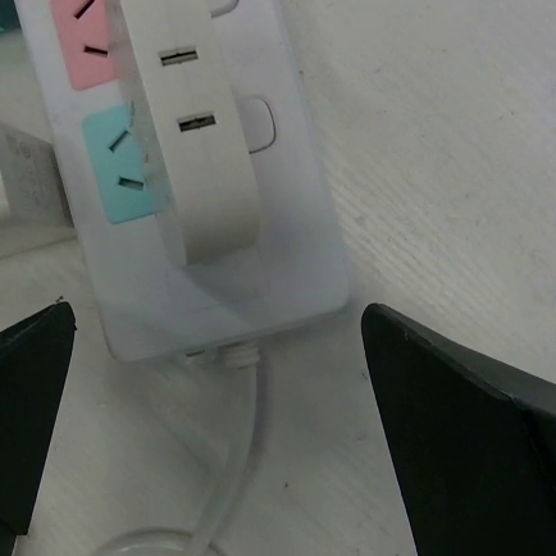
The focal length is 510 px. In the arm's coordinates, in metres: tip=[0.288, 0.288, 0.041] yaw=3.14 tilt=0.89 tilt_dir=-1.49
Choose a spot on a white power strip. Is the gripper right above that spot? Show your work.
White power strip: pixel (162, 309)
Spot straight below the gripper: (218, 315)
Offset right in the picture: about -0.017 m
Offset up in the picture: about 0.002 m
Picture right, in the arm's axes = (cos(yaw), sin(yaw)) = (cos(3.14), sin(3.14)) = (-1.000, 0.002)
Picture up, in the arm's axes = (-sin(yaw), cos(yaw)) = (-0.002, -1.000)
Move = offset right * picture right + offset up * picture up = -0.017 * (-1.000, 0.002) + 0.002 * (-0.002, -1.000) = (0.017, -0.002) m
Goal = tip + move = (0.288, 0.288) + (0.017, -0.002) = (0.305, 0.286) m
Length of the move = sqrt(0.017^2 + (-0.002)^2) = 0.017 m
Lined up (within 0.02 m)? 0.017 < 0.02, so yes
